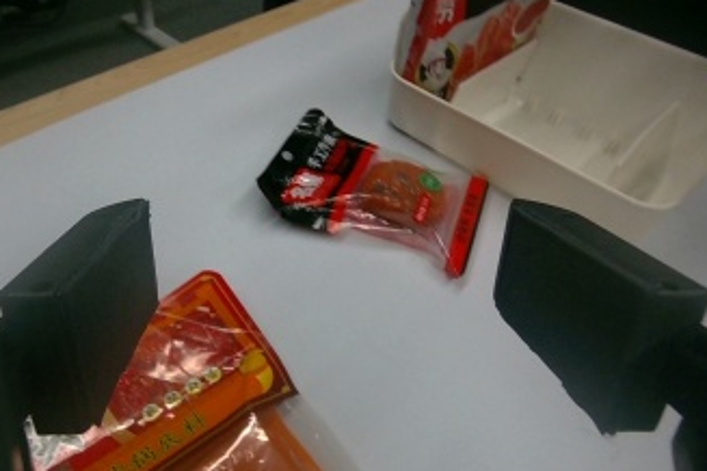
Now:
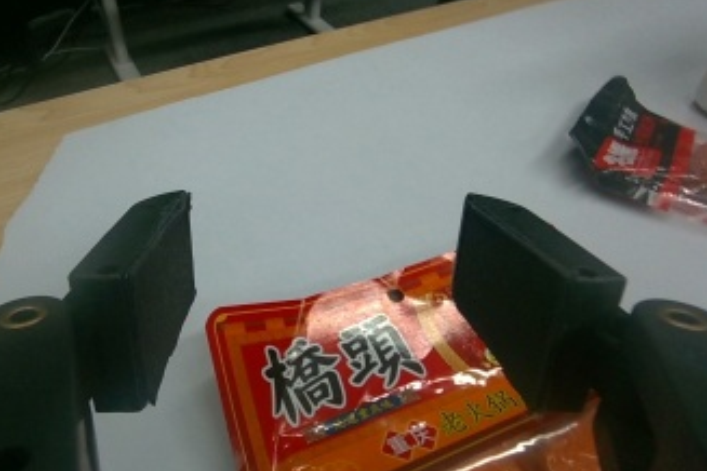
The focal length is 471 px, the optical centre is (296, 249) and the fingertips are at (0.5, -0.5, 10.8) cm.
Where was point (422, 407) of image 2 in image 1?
out of view
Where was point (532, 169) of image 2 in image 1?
[235, 210]
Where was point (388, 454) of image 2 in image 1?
out of view
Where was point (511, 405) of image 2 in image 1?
[151, 458]
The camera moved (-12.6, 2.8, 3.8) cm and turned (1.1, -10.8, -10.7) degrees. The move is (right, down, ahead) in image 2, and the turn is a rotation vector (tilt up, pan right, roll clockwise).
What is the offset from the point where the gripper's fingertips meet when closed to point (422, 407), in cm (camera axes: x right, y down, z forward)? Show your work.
Match in image 1: out of view, so can't triangulate
Estimated depth ~ 18.2 cm
Right of the camera = (x - centre x) * depth / focal length = (422 - 296) * 18.2 / 471 = 4.9 cm
Down from the camera = (y - centre y) * depth / focal length = (407 - 249) * 18.2 / 471 = 6.1 cm
Offset = (right, down, depth) - fingertips = (4.9, 6.1, 18.2) - (0.5, -0.5, 10.8) = (4.4, 6.6, 7.4) cm
Would the fingertips close on that exact spot? no
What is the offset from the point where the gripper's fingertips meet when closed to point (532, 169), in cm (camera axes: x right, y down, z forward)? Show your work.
Match in image 1: (235, 210)
Lens distortion: small
With the camera's turn undone = (235, 210) rotated by (-1.1, 10.8, 10.7) degrees = (331, 217)
Shift in x = 331 - 532 = -201 px
Pixels from centre = 331 - 296 = 35 px
Depth = (focal length * move right - pixels from centre * move ahead) / shift = (471 * (-12.6) - 35 * 3.8) / (-201) = (-5934.6 - 133) / (-201) = -6067.6 / (-201) = 30.2 cm
Right of the camera = (x - centre x) * depth / focal length = (532 - 296) * 30.2 / 471 = 15.1 cm
Down from the camera = (y - centre y) * depth / focal length = (169 - 249) * 30.2 / 471 = -5.1 cm
Offset = (right, down, depth) - fingertips = (15.1, -5.1, 30.2) - (0.5, -0.5, 10.8) = (14.6, -4.6, 19.4) cm
Would the fingertips close on that exact spot? no
